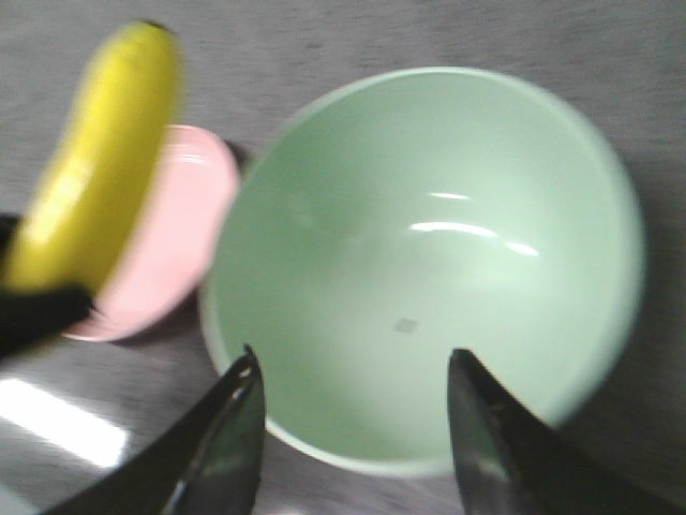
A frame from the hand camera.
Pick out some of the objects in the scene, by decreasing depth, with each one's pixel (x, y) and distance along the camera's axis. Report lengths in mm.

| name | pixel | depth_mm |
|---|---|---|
| pink plate | [170, 249] | 436 |
| green bowl | [402, 220] | 329 |

